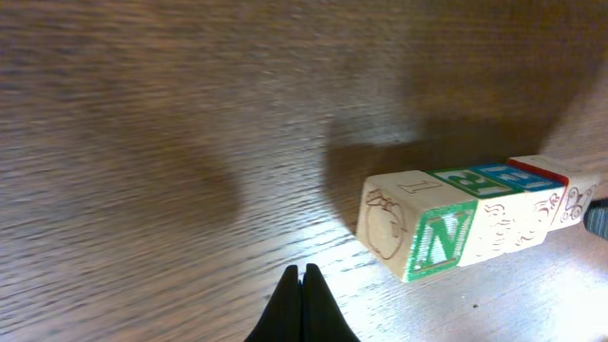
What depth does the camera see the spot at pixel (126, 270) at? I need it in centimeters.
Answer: From the viewpoint of this photo, the spot at pixel (126, 270) is 9.5 centimeters away.
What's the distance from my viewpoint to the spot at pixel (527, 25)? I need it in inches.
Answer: The range from the camera to the spot at pixel (527, 25) is 5.3 inches.
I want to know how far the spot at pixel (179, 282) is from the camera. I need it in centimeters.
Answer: From where the picture was taken, the spot at pixel (179, 282) is about 10.5 centimeters away.
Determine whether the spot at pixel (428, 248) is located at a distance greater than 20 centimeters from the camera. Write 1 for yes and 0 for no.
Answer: 0
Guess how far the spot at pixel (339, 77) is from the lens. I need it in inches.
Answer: Seen from the camera, the spot at pixel (339, 77) lies at a depth of 4.1 inches.
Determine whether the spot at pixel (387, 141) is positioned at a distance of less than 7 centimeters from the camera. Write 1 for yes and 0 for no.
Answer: 0
